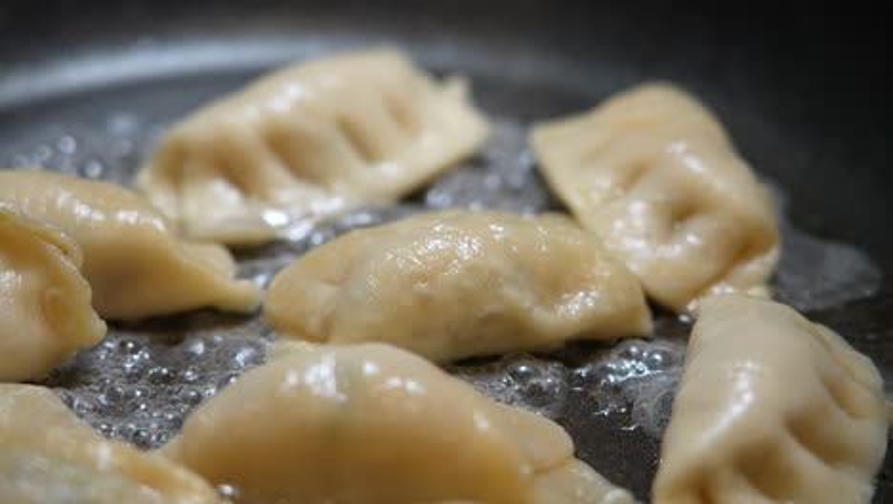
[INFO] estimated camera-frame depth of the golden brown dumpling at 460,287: 31.8 centimeters
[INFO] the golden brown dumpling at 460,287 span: 7.6 centimeters
